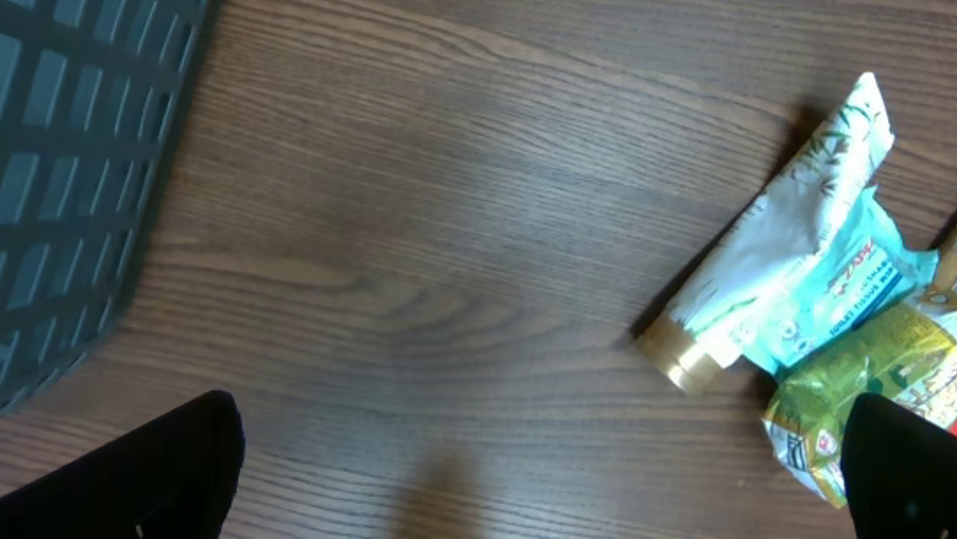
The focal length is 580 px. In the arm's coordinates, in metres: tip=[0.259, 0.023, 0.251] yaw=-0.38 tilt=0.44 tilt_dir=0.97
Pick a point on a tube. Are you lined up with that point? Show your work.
Tube: pixel (770, 230)
Going straight down, the gripper lands at: (487, 266)
Offset right in the picture ≈ 0.168 m
Offset up in the picture ≈ 0.025 m
Picture right, in the arm's axes = (cos(yaw), sin(yaw)) = (cos(-0.38), sin(-0.38)) = (0.929, -0.371)
Picture up, in the arm's axes = (-sin(yaw), cos(yaw)) = (0.371, 0.929)
Move = offset right × picture right + offset up × picture up = 0.168 × (0.929, -0.371) + 0.025 × (0.371, 0.929) = (0.165, -0.039) m
Target = tip + move = (0.259, 0.023) + (0.165, -0.039) = (0.424, -0.016) m
Length of the move = √(0.165² + (-0.039)²) = 0.170 m
Lined up (within 0.02 m)? 0.170 ≥ 0.02, so no
